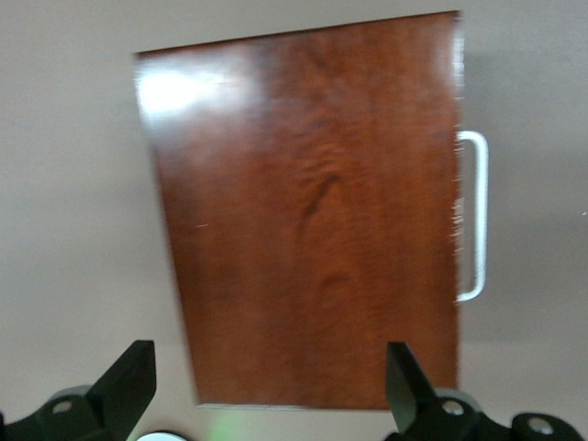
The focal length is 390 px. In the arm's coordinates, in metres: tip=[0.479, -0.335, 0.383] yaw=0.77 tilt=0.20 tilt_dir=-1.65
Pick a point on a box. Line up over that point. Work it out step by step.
Box: pixel (313, 210)
Spot straight below the gripper: (314, 239)
Gap right in the image ≈ 0.000 m
Gap up in the image ≈ 0.025 m
Image right, in the arm's axes = (cos(yaw), sin(yaw)) = (cos(0.77), sin(0.77)) = (0.718, 0.696)
Image up, in the arm's axes = (-sin(yaw), cos(yaw)) = (-0.696, 0.718)
Move = gap right * image right + gap up * image up = 0.000 * (0.718, 0.696) + 0.025 * (-0.696, 0.718) = (-0.017, 0.018) m
Goal = tip + move = (0.479, -0.335) + (-0.017, 0.018) = (0.462, -0.317) m
Length of the move = sqrt((-0.017)^2 + 0.018^2) = 0.025 m
Lined up before the move (within 0.02 m)? 0.025 >= 0.02, so no
